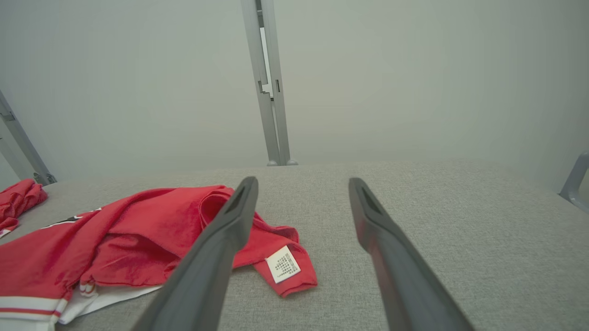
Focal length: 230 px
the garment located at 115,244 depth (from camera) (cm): 22
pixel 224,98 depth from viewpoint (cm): 70
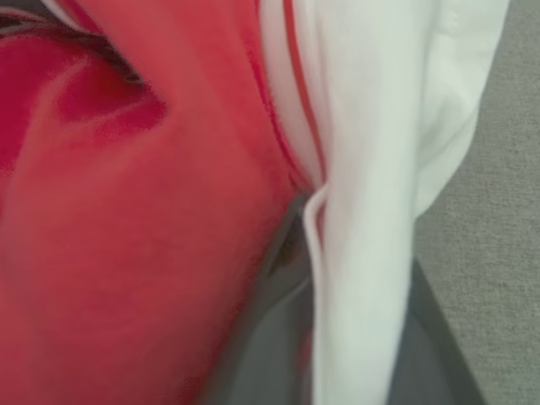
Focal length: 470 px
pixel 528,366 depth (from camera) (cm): 15
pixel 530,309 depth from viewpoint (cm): 16
